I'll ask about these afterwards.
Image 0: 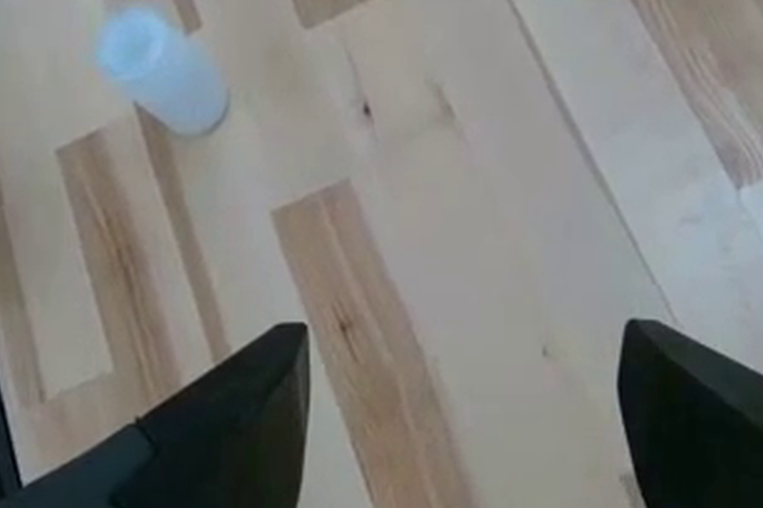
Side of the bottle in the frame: left.
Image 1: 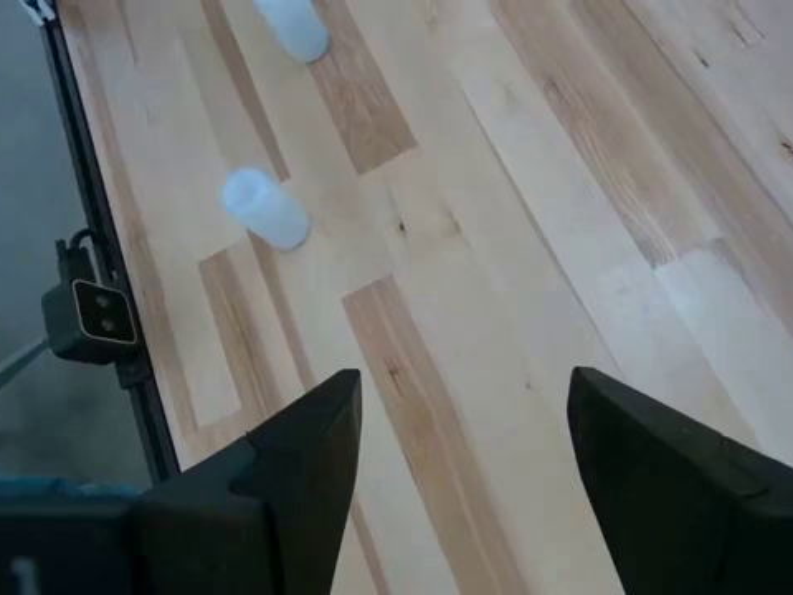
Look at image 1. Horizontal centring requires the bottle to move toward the right.
